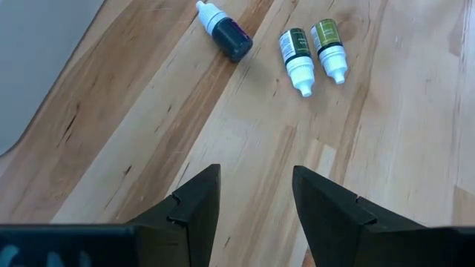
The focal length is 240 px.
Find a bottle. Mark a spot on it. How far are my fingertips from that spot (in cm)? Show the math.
Where the fingertips would meet: pixel (261, 177), depth: about 11.0 cm
Bottle: pixel (233, 41), depth: about 16.3 cm
Ahead = object depth - fingertip depth = 16.3 - 11.0 = 5.3 cm
Right of the fingertips: about -1.4 cm
Down from the fingertips: about -8.3 cm
Straight-line distance = sqrt(ahead^2 + right^2 + down^2) = sqrt(5.3^2 + (-1.4)^2 + (-8.3)^2) = 9.9 cm
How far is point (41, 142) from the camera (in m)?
0.132
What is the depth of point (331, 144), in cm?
16.9
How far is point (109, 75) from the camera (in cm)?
15.2
